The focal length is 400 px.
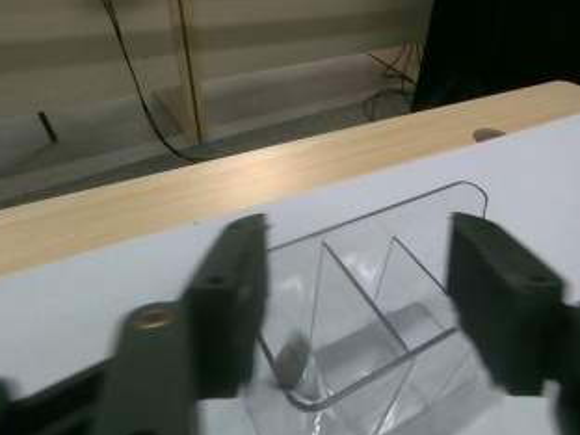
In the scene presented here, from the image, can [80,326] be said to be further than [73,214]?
No

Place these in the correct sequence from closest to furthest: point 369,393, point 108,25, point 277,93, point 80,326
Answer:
point 369,393
point 80,326
point 108,25
point 277,93

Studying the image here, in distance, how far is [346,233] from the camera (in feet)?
0.562

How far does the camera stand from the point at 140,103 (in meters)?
1.784

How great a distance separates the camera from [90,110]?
1.739 m

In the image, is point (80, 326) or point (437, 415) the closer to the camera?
point (437, 415)

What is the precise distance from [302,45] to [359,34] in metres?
0.269

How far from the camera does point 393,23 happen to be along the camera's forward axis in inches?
65.08

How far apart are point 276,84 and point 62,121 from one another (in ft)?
3.044

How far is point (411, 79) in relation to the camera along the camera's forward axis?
6.605 feet

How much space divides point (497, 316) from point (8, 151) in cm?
181.9

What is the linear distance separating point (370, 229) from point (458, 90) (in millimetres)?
1470

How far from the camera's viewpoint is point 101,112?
1735 millimetres

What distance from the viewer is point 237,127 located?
170.2cm

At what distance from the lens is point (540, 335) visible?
0.070 m

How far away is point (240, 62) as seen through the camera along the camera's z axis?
4.738 ft

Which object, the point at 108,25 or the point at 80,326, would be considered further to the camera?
the point at 108,25

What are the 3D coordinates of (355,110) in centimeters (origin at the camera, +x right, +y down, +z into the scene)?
(30.5, -48.9, 183.3)

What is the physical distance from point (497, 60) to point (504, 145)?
1.144 metres

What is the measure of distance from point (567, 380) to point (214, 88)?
6.518 feet

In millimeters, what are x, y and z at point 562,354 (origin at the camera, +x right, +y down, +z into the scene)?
(48, 24, 67)

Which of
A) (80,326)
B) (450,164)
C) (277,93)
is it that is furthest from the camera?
(277,93)

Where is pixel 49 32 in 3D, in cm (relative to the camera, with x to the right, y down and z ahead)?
(-63.3, -48.9, 111.3)
